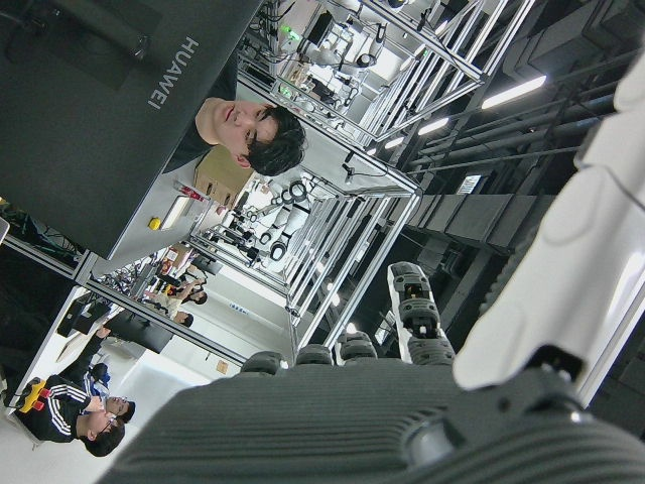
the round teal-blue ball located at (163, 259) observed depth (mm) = Round teal-blue ball not found.
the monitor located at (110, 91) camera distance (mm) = 630
